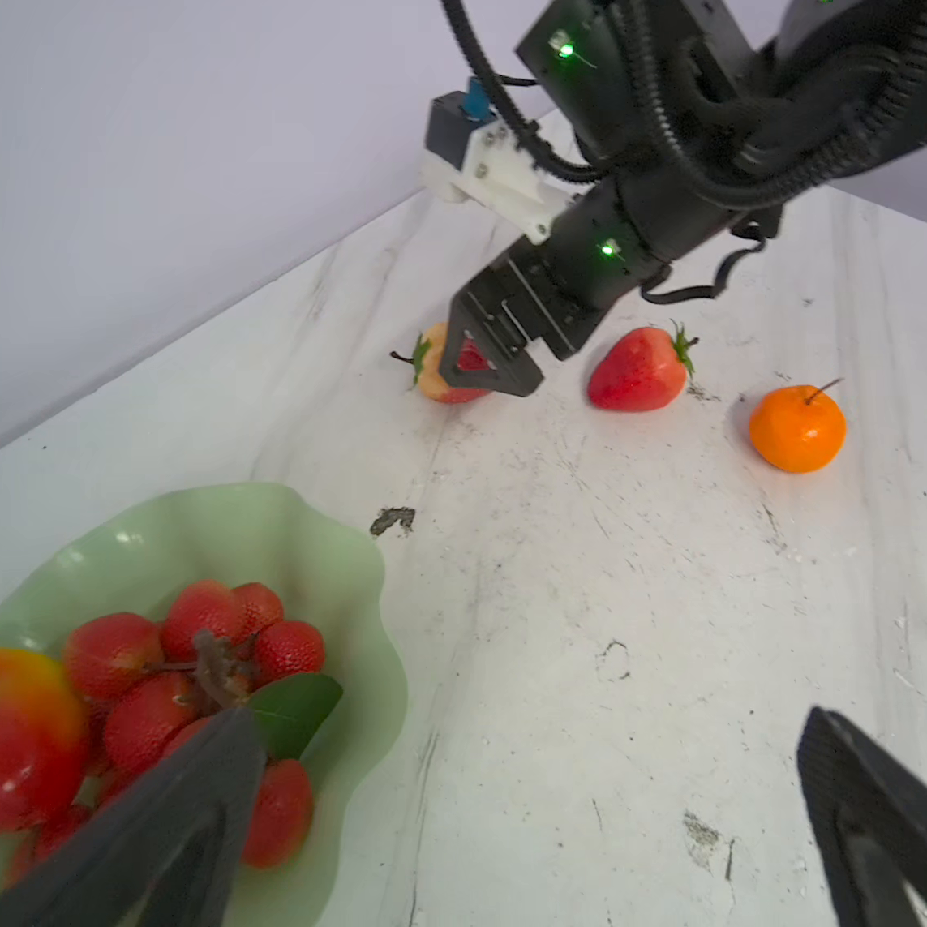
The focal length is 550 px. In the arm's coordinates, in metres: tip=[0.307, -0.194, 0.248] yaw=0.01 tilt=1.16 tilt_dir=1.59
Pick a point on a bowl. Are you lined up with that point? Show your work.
Bowl: pixel (306, 543)
Spot straight below the gripper: (546, 863)
Error right in the picture ~ -0.133 m
Error up in the picture ~ 0.136 m
Picture right, in the arm's axes = (cos(yaw), sin(yaw)) = (cos(0.01), sin(0.01)) = (1.000, 0.010)
Picture up, in the arm's axes = (-sin(yaw), cos(yaw)) = (-0.010, 1.000)
Move = error right * picture right + error up * picture up = -0.133 * (1.000, 0.010) + 0.136 * (-0.010, 1.000) = (-0.134, 0.135) m
Target = tip + move = (0.307, -0.194) + (-0.134, 0.135) = (0.173, -0.059) m
Length of the move = sqrt((-0.134)**2 + 0.135**2) = 0.190 m
Lined up (within 0.02 m)? 0.190 >= 0.02, so no
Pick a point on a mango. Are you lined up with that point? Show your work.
Mango: pixel (10, 739)
Spot straight below the gripper: (546, 863)
Error right in the picture ~ -0.226 m
Error up in the picture ~ 0.037 m
Picture right, in the arm's axes = (cos(yaw), sin(yaw)) = (cos(0.01), sin(0.01)) = (1.000, 0.010)
Picture up, in the arm's axes = (-sin(yaw), cos(yaw)) = (-0.010, 1.000)
Move = error right * picture right + error up * picture up = -0.226 * (1.000, 0.010) + 0.037 * (-0.010, 1.000) = (-0.226, 0.035) m
Target = tip + move = (0.307, -0.194) + (-0.226, 0.035) = (0.081, -0.159) m
Length of the move = sqrt((-0.226)**2 + 0.035**2) = 0.229 m
Lined up (within 0.02 m)? 0.229 >= 0.02, so no
